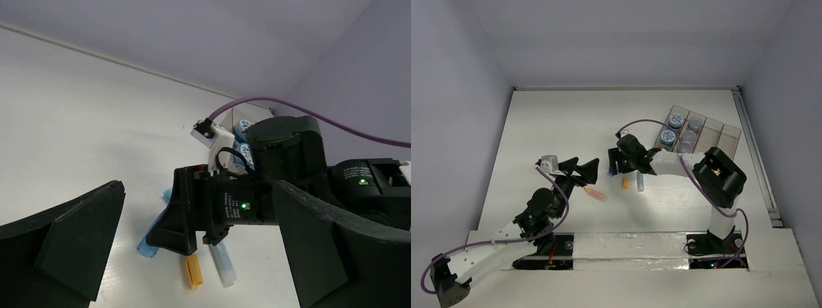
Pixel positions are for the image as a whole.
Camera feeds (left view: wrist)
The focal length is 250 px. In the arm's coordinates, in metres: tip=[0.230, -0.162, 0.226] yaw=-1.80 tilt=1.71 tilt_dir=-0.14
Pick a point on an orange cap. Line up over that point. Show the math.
Orange cap: pixel (193, 271)
Spot straight below the gripper: (101, 302)
Gap right in the image ≈ 0.105 m
Gap up in the image ≈ 0.051 m
Image right, in the arm's axes = (cos(yaw), sin(yaw)) = (cos(-1.80), sin(-1.80)) = (-0.227, -0.974)
Image up, in the arm's axes = (-sin(yaw), cos(yaw)) = (0.974, -0.227)
Move = gap right * image right + gap up * image up = 0.105 * (-0.227, -0.974) + 0.051 * (0.974, -0.227) = (0.026, -0.114) m
Target = tip + move = (0.230, -0.162) + (0.026, -0.114) = (0.256, -0.276) m
Distance to move = sqrt(0.026^2 + (-0.114)^2) = 0.117 m
Lined up before the move (within 0.02 m)? 0.117 >= 0.02, so no
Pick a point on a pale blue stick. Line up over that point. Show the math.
Pale blue stick: pixel (223, 264)
Spot straight below the gripper: (101, 302)
Gap right in the image ≈ 0.160 m
Gap up in the image ≈ 0.077 m
Image right, in the arm's axes = (cos(yaw), sin(yaw)) = (cos(-1.80), sin(-1.80)) = (-0.227, -0.974)
Image up, in the arm's axes = (-sin(yaw), cos(yaw)) = (0.974, -0.227)
Move = gap right * image right + gap up * image up = 0.160 * (-0.227, -0.974) + 0.077 * (0.974, -0.227) = (0.039, -0.173) m
Target = tip + move = (0.230, -0.162) + (0.039, -0.173) = (0.269, -0.335) m
Distance to move = sqrt(0.039^2 + (-0.173)^2) = 0.177 m
Lined up before the move (within 0.02 m)? 0.177 >= 0.02, so no
